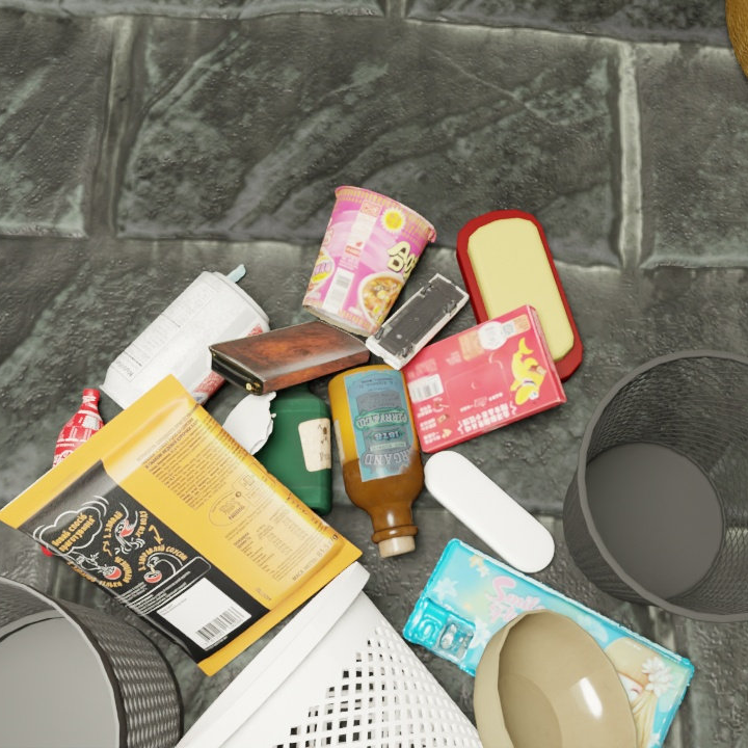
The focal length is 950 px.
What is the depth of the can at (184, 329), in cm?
81.3
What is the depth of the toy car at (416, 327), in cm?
83.8
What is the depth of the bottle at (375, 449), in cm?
80.4
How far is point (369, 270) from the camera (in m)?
0.794
